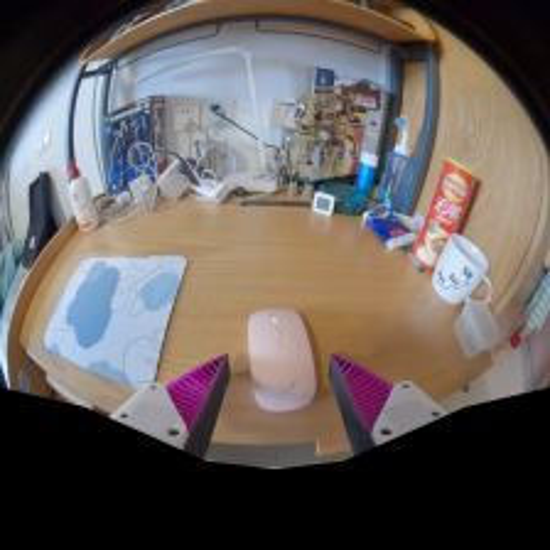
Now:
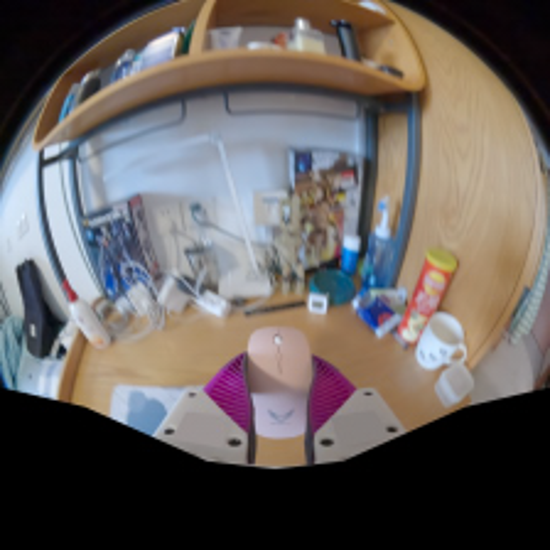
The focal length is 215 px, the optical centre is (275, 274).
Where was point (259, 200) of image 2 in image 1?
[277, 104]
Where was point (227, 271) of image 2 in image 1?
[234, 171]
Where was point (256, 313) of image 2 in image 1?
[255, 204]
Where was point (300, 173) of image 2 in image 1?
[321, 85]
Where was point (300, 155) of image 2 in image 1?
[322, 71]
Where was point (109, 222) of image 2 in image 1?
[129, 116]
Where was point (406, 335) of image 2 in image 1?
[422, 255]
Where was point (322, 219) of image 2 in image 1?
[340, 131]
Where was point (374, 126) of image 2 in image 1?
[399, 69]
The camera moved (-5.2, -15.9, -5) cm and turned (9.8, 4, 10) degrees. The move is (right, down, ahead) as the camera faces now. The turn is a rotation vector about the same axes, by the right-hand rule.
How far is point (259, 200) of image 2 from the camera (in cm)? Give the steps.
In image 1: (277, 104)
Lens distortion: too large to triangulate
Depth by eye: about 53.1 cm
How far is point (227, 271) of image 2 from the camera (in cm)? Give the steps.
In image 1: (234, 171)
Lens distortion: too large to triangulate
Depth by eye: about 65.2 cm
